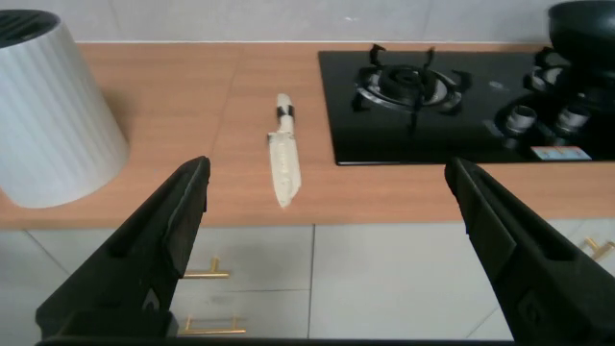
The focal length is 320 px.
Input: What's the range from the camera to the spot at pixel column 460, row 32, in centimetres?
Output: 82.2 cm
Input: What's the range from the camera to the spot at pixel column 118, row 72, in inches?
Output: 25.6 in
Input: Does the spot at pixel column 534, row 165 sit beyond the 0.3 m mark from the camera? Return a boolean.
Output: True
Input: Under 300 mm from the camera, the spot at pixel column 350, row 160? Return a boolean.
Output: False
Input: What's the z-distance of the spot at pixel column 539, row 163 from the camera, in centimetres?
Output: 47.4 cm
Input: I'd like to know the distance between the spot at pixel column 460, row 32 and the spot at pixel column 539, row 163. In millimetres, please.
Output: 499 mm
